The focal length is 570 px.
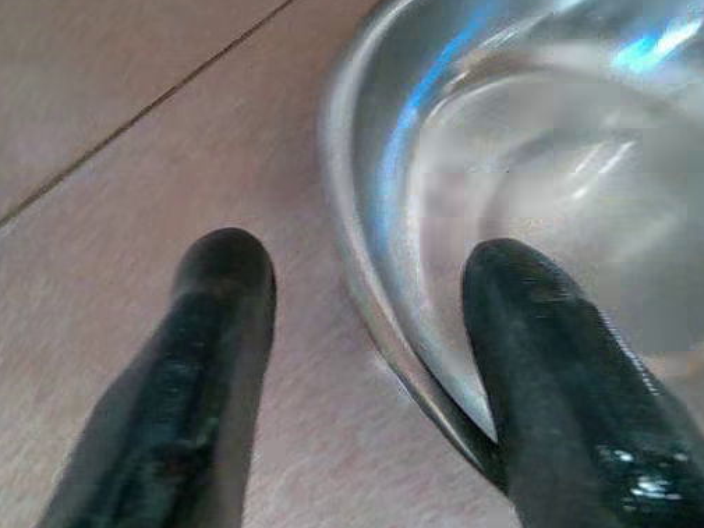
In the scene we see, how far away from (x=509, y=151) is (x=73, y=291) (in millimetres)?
123

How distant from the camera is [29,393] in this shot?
0.362 ft

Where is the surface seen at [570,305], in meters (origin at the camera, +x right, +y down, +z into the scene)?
(0.029, 0.005, 0.075)

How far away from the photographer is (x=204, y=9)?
0.588ft

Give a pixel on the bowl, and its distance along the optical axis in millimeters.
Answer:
[580,156], 171 millimeters

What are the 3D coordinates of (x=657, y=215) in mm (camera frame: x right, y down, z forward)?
(90, -15, 167)

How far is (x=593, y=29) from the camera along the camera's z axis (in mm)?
176

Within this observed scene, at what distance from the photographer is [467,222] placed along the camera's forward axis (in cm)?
15.0

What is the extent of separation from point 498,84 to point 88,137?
120 mm

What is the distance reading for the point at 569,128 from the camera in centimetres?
17.3

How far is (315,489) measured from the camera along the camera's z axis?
0.11 m

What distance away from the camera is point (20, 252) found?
0.12 metres

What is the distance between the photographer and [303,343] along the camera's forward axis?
0.417 ft

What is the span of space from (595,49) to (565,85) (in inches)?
0.64

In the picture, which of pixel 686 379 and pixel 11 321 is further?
pixel 686 379

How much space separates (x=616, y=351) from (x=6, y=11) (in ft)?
0.60

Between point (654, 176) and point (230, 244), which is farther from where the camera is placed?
point (654, 176)

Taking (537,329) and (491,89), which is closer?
(537,329)
